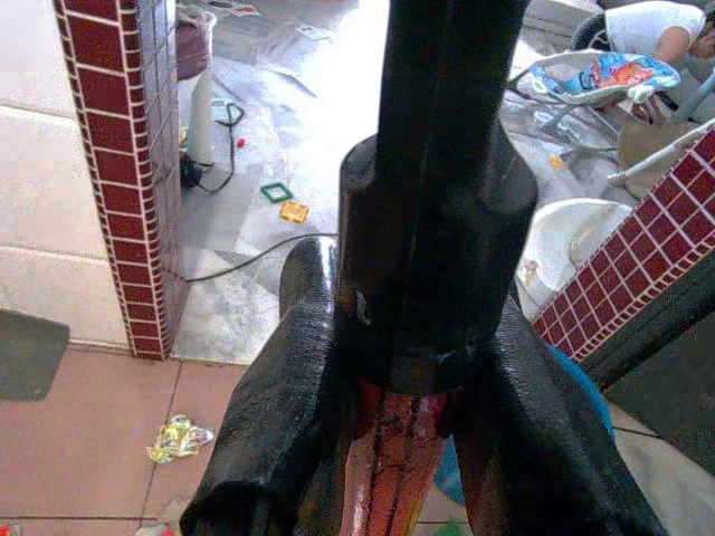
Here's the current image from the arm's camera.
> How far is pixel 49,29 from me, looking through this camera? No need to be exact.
approximately 42 centimetres
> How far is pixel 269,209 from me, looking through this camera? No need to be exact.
approximately 120 centimetres
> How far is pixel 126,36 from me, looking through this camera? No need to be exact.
approximately 43 centimetres
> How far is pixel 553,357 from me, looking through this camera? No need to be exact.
approximately 7 centimetres
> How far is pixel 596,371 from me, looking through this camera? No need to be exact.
approximately 102 centimetres
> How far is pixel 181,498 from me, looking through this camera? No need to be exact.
approximately 72 centimetres
